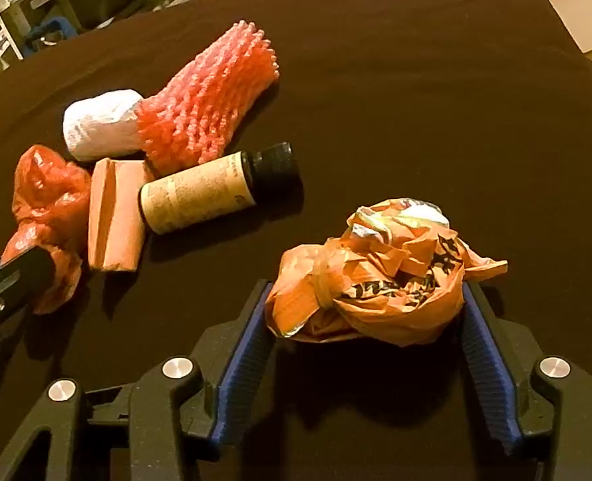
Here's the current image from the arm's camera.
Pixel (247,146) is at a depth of twenty centimetres.
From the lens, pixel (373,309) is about ten centimetres away.
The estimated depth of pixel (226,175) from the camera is sixteen centimetres.
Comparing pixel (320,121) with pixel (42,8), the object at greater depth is pixel (42,8).
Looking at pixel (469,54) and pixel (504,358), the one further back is pixel (469,54).
